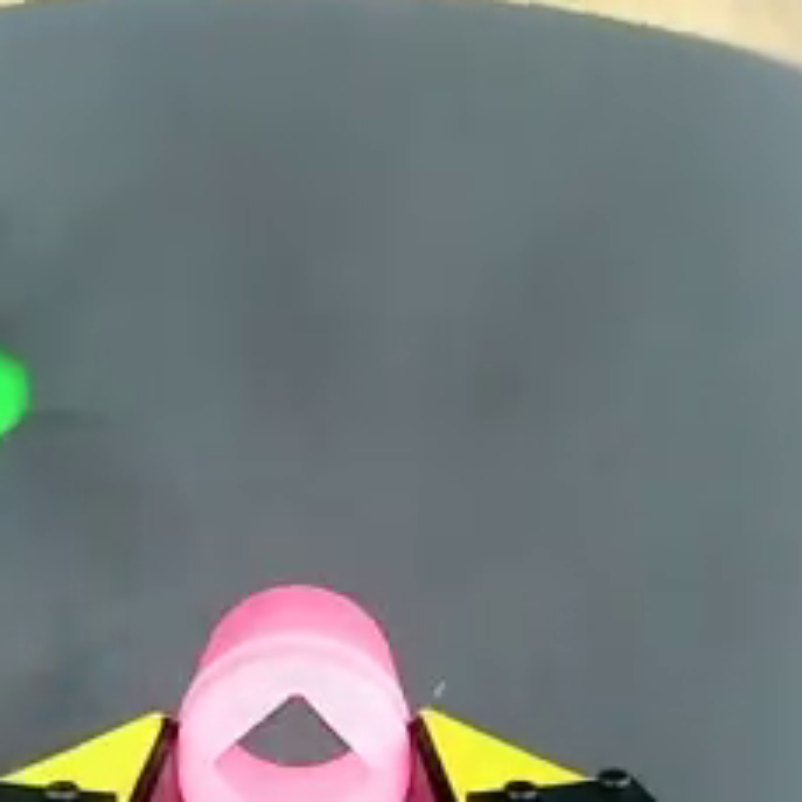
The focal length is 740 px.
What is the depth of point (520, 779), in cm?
9.1
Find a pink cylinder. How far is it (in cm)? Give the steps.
Pixel: (295, 639)
Endpoints: (180, 726), (404, 726)
Span in pixels = 404 - 180 = 224 px
True span ≈ 3.4 cm
Depth = focal length · true span / span in pixels = 740 · 3.4 / 224 = 11.2 cm
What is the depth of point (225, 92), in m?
0.251
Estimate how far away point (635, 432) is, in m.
0.233
